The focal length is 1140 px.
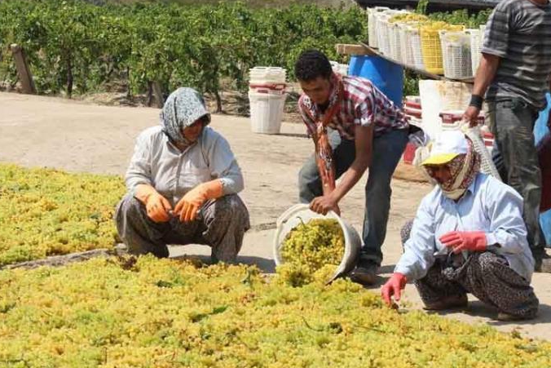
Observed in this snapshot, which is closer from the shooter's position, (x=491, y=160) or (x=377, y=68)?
(x=491, y=160)

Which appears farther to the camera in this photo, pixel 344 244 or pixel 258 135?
pixel 258 135

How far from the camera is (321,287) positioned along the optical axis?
7.00 metres

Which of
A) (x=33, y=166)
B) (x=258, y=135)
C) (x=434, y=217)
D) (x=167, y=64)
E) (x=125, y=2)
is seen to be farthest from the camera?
(x=125, y=2)

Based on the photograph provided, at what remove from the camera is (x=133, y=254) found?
788cm

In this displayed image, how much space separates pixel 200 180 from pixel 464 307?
1981 mm

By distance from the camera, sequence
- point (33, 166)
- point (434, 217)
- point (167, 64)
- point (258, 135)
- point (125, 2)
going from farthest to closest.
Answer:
point (125, 2), point (167, 64), point (258, 135), point (33, 166), point (434, 217)

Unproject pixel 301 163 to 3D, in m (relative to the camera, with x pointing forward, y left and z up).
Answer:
(13.01, -0.29, 0.23)

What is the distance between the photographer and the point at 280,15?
2423cm

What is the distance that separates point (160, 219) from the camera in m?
7.48

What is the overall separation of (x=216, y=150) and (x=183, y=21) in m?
15.6

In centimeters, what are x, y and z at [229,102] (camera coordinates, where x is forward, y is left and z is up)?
(2241, 90, 160)

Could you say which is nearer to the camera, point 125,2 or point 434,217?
point 434,217

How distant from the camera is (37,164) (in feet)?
39.8

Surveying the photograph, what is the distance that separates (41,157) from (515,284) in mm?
7333

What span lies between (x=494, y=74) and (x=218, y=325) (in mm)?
2963

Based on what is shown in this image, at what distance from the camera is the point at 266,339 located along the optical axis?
5876mm

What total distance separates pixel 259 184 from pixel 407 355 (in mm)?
5761

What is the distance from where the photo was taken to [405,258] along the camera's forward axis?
6.52m

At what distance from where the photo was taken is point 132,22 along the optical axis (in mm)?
22088

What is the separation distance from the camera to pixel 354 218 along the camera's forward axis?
9.82 metres

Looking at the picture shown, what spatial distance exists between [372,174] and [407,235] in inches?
24.7

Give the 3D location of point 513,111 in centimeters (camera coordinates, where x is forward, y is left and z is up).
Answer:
(782, -163, 50)
